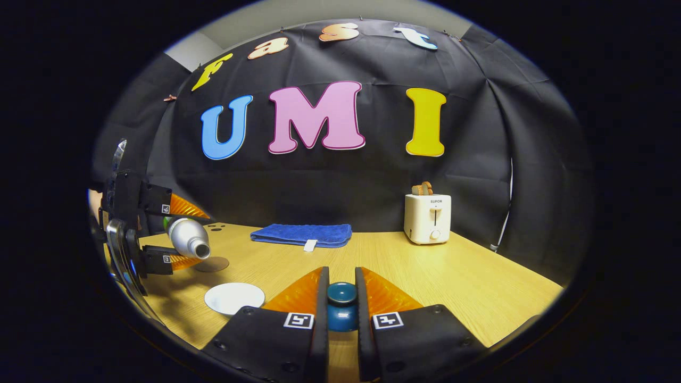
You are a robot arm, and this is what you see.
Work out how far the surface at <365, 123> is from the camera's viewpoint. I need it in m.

Roughly 0.579 m

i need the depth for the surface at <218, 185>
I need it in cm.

Roughly 71.3 cm

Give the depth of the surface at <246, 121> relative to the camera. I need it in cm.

Roughly 62.1 cm

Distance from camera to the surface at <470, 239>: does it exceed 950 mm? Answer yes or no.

No

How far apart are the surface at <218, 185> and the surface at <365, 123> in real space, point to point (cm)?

Roughly 76.9 cm

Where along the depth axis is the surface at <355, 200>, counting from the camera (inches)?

Roughly 26.4 in

